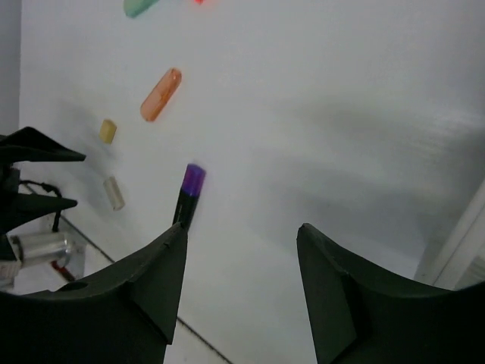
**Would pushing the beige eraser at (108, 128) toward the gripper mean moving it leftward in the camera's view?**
no

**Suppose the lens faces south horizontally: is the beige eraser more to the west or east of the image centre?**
east

